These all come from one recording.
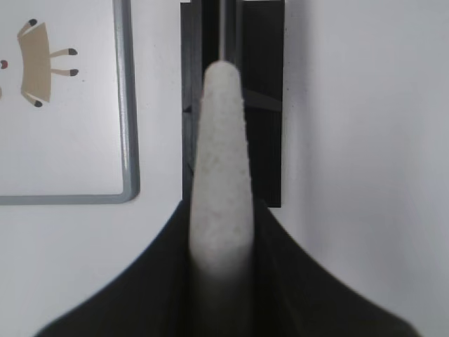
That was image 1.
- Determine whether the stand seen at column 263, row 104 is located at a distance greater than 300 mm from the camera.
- No.
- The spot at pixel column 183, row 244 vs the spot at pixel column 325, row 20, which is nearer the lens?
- The spot at pixel column 183, row 244.
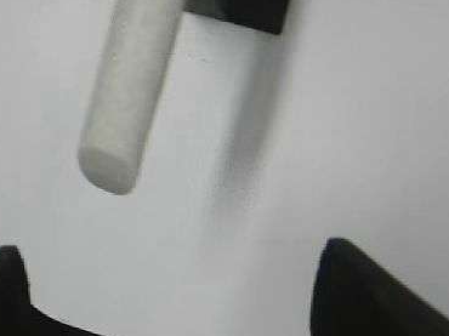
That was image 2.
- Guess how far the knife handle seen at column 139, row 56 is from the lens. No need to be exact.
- 162 mm.
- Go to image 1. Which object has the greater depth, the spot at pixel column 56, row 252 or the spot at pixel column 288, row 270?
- The spot at pixel column 56, row 252.
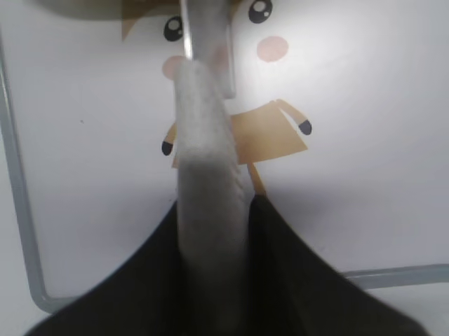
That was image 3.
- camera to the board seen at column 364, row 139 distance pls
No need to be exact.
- 140 mm.
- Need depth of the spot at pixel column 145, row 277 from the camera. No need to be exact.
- 74 mm.
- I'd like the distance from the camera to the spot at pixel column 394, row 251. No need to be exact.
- 144 mm.
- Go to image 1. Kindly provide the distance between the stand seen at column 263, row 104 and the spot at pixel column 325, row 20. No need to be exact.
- 99 mm.
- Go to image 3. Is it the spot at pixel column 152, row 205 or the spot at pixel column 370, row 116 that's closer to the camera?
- The spot at pixel column 370, row 116.
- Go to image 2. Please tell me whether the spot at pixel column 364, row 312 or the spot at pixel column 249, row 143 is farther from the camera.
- The spot at pixel column 249, row 143.
